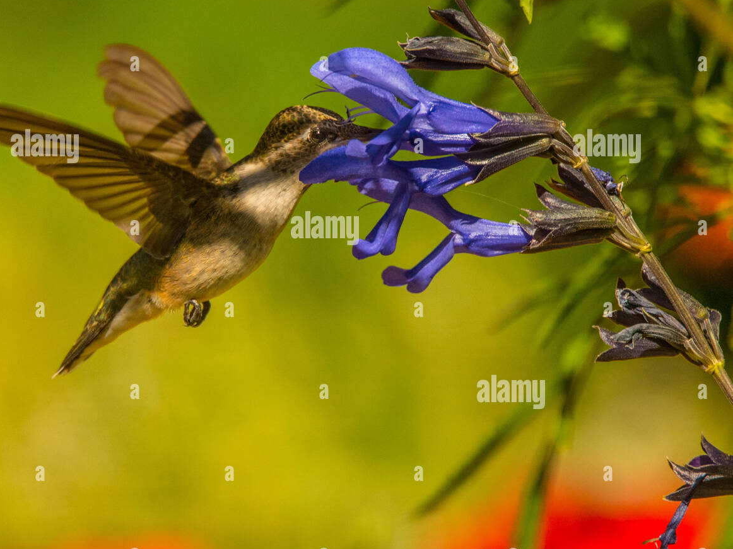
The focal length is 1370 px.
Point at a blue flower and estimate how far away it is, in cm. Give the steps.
Position in the image: (434, 118)
Edges: (310, 71), (573, 158)
Size in pixels = sqrt((573 - 310)^2 + (158 - 71)^2) = 277 px
Actual size ≈ 4.5 cm
Distance from the camera = focal length * actual size / size in pixels = 1370 * 4.5 / 277 = 22.3 cm
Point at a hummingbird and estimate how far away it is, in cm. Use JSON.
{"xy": [171, 191], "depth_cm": 28.4}
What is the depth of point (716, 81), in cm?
30.8
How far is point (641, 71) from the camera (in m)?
0.308
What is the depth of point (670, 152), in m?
0.291
